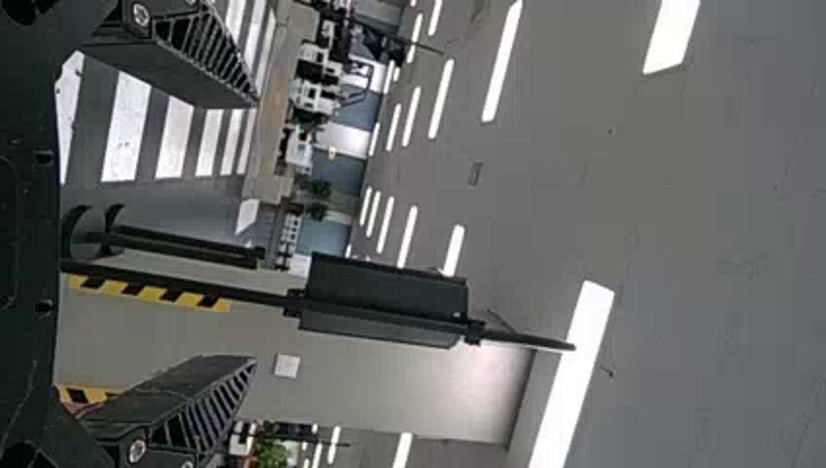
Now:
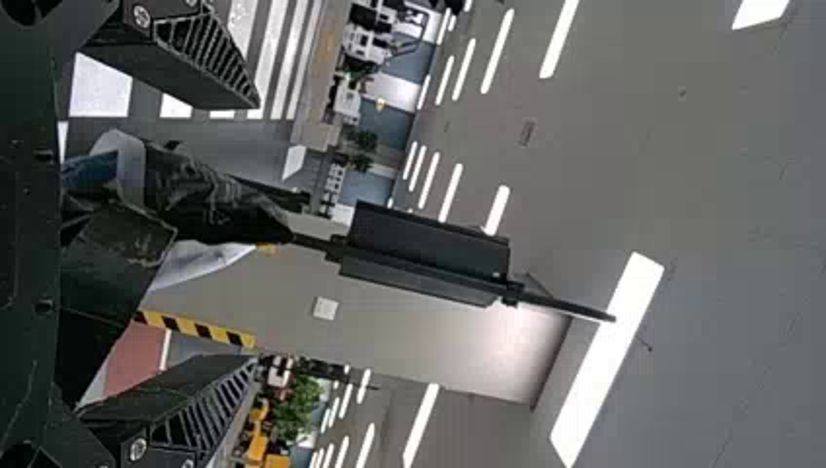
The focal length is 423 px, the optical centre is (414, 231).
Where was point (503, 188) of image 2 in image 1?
[458, 228]
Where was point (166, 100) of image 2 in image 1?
[108, 163]
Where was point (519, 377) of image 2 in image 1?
[490, 417]
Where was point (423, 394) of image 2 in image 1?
[397, 446]
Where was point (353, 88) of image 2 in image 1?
[304, 139]
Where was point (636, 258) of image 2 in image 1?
[587, 286]
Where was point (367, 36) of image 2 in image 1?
[314, 88]
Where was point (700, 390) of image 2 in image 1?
[661, 410]
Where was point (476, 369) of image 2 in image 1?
[446, 413]
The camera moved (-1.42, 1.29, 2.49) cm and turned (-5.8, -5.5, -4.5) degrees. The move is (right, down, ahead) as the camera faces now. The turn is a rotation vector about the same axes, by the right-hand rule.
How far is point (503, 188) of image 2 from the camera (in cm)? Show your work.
Match in image 1: (458, 228)
Lens distortion: small
Without the rotation = (458, 228) rotated by (5.8, 5.5, 4.5) degrees = (502, 190)
Shift in y = 190 - 188 = 2 px, too small to triangulate
Estimated depth ~ 439.9 cm
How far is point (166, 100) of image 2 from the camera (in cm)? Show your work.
Match in image 1: (108, 163)
Lens distortion: small
Without the rotation = (108, 163) rotated by (5.8, 5.5, 4.5) degrees = (167, 102)
Shift in y = 102 - 100 = 2 px, too small to triangulate
Estimated depth ~ 224.0 cm
